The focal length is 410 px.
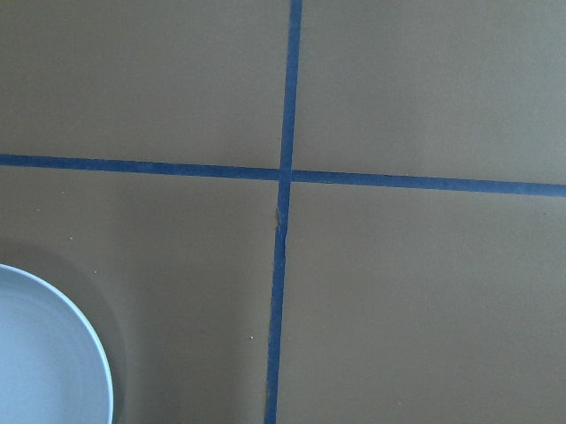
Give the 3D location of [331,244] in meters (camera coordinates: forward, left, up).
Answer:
(0.358, -0.041, -0.029)

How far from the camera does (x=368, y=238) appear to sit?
357 mm

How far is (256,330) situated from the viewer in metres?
0.357

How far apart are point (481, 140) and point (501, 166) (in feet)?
0.094

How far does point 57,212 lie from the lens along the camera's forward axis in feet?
1.183

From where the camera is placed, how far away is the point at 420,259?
35.6 centimetres

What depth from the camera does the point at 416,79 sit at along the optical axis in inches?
14.17

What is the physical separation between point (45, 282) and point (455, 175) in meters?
0.358

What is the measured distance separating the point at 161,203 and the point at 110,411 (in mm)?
174

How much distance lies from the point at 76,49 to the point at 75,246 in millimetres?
176

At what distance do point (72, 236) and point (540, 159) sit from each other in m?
0.416

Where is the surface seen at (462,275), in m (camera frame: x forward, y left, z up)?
(0.356, -0.155, -0.056)

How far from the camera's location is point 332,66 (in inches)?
14.22

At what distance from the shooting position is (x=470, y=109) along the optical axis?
0.359 m

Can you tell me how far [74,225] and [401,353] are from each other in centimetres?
30.7

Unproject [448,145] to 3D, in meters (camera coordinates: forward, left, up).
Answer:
(0.358, -0.144, 0.057)

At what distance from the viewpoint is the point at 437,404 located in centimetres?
35.3

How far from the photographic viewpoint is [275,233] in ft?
1.176
